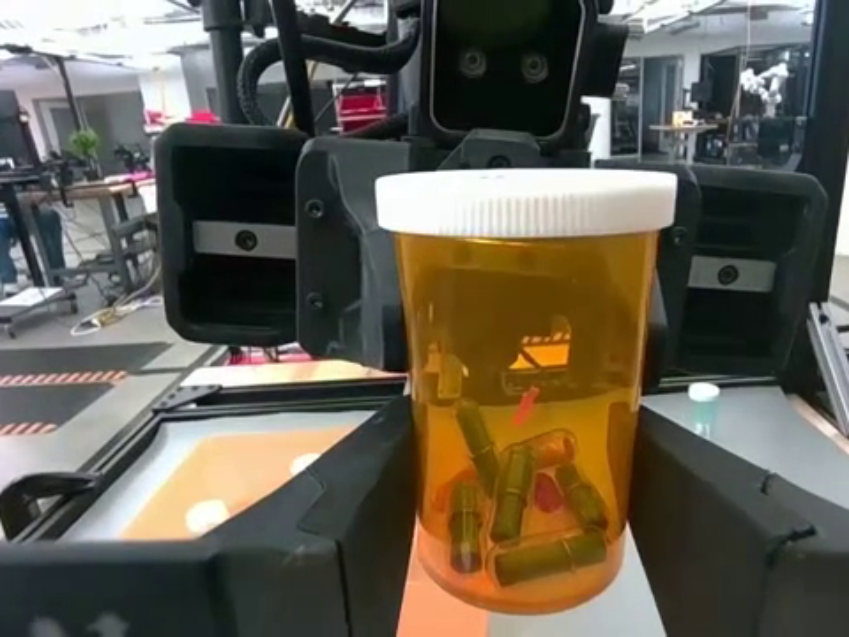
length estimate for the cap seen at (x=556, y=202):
4.1 cm
